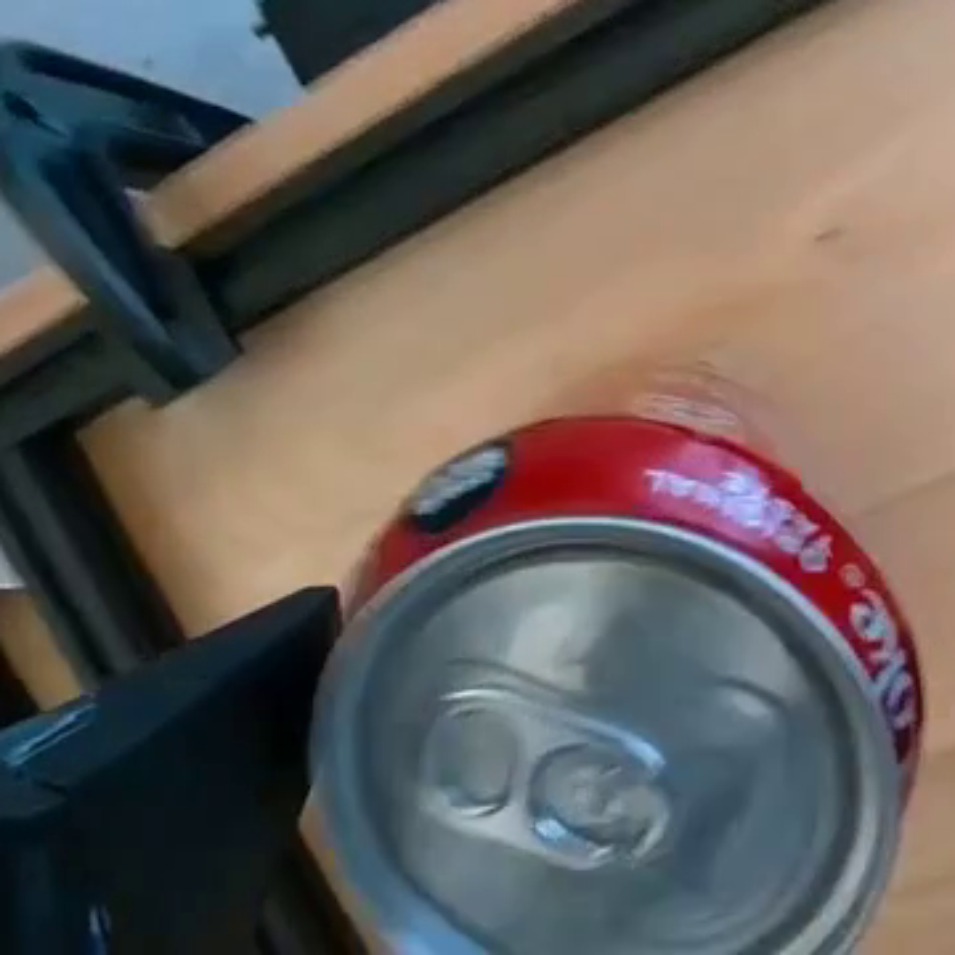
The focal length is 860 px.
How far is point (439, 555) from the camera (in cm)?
7.8
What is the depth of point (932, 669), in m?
0.196
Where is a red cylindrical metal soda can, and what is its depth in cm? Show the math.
Position in the image: (619, 701)
Edges: (335, 660), (913, 660)
Span in pixels = 913 - 335 = 578 px
True span ≈ 5.5 cm
Depth = focal length · true span / span in pixels = 860 · 5.5 / 578 = 8.2 cm
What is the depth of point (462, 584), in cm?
7.8
